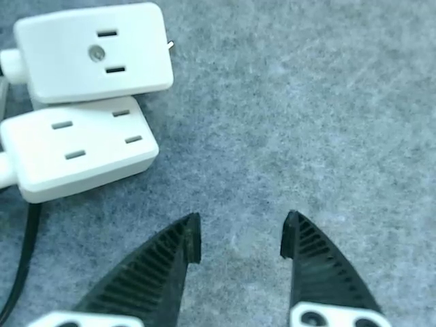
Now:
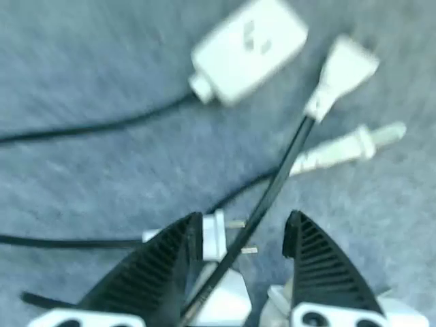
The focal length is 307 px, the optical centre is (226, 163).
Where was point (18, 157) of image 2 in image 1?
out of view
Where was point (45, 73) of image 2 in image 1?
out of view
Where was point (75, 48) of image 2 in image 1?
out of view
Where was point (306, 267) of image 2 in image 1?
on the gripper
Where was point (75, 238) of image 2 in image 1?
out of view
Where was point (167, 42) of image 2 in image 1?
out of view
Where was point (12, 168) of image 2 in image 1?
out of view
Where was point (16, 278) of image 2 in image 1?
out of view
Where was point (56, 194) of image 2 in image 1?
out of view
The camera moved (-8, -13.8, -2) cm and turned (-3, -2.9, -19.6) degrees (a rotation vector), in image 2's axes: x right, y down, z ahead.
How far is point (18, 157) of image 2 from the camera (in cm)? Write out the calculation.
In image 1: out of view, so can't triangulate
Estimated depth ≈ 16.5 cm
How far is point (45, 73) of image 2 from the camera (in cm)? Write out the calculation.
In image 1: out of view, so can't triangulate
Estimated depth ≈ 16.5 cm
